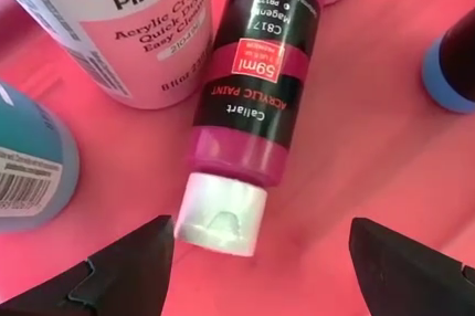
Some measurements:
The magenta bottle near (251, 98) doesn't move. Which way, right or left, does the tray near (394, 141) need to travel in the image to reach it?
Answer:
left
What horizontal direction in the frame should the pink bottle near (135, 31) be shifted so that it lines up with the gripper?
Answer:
right
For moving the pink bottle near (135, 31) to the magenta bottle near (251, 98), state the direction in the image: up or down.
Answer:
down
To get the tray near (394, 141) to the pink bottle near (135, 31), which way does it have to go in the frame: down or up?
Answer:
up
